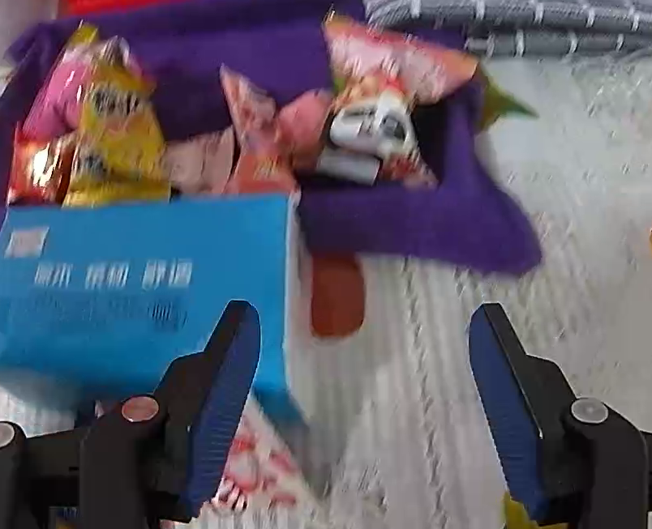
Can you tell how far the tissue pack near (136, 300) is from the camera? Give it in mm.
Around 188 mm
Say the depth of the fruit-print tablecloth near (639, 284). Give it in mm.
Around 228 mm
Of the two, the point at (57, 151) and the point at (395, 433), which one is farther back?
The point at (57, 151)
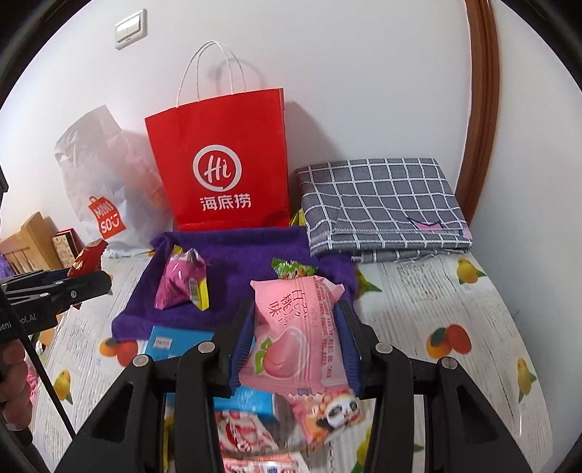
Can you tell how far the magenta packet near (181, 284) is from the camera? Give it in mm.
Around 282 mm
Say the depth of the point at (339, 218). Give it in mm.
Around 360 mm
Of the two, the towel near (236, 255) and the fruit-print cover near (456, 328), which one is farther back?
The towel
